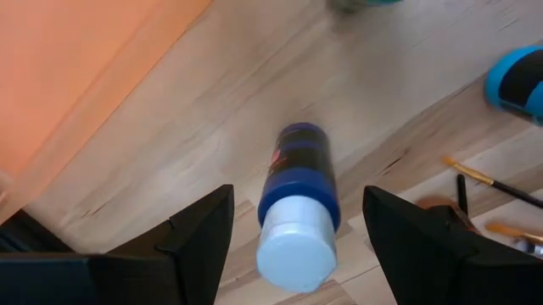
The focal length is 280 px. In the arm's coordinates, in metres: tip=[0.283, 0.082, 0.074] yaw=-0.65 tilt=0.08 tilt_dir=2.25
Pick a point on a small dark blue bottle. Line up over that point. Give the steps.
Small dark blue bottle: at (294, 203)
Going straight down, the gripper lands at: (298, 202)
Offset right in the image ≈ -0.001 m
Offset up in the image ≈ 0.007 m
Image right, in the arm's axes = (cos(yaw), sin(yaw)) = (cos(-0.65), sin(-0.65)) = (0.796, -0.605)
Image up, in the arm's axes = (-sin(yaw), cos(yaw)) = (0.605, 0.796)
Move = offset right × image right + offset up × image up = -0.001 × (0.796, -0.605) + 0.007 × (0.605, 0.796) = (0.003, 0.006) m
Goal = tip + move = (0.283, 0.082) + (0.003, 0.006) = (0.286, 0.088) m
Length of the move = √(0.003² + 0.006²) = 0.007 m
Lined up before moving (within 0.02 m)? 0.007 < 0.02, so yes
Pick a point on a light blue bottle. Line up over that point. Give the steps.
Light blue bottle: at (515, 80)
Going straight down, the gripper lands at: (298, 202)
Offset right in the image ≈ 0.103 m
Offset up in the image ≈ 0.044 m
Image right, in the arm's axes = (cos(yaw), sin(yaw)) = (cos(-0.65), sin(-0.65)) = (0.796, -0.605)
Image up, in the arm's axes = (-sin(yaw), cos(yaw)) = (0.605, 0.796)
Move = offset right × image right + offset up × image up = 0.103 × (0.796, -0.605) + 0.044 × (0.605, 0.796) = (0.109, -0.027) m
Goal = tip + move = (0.283, 0.082) + (0.109, -0.027) = (0.392, 0.055) m
Length of the move = √(0.109² + (-0.027)²) = 0.112 m
Lined up before moving (within 0.02 m)? 0.112 ≥ 0.02, so no
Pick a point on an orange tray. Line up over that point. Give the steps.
Orange tray: at (77, 69)
Going straight down, the gripper lands at: (298, 202)
Offset right in the image ≈ -0.140 m
Offset up in the image ≈ 0.050 m
Image right, in the arm's axes = (cos(yaw), sin(yaw)) = (cos(-0.65), sin(-0.65)) = (0.796, -0.605)
Image up, in the arm's axes = (-sin(yaw), cos(yaw)) = (0.605, 0.796)
Move = offset right × image right + offset up × image up = -0.140 × (0.796, -0.605) + 0.050 × (0.605, 0.796) = (-0.081, 0.125) m
Goal = tip + move = (0.283, 0.082) + (-0.081, 0.125) = (0.202, 0.207) m
Length of the move = √((-0.081)² + 0.125²) = 0.149 m
Lined up before moving (within 0.02 m)? 0.149 ≥ 0.02, so no
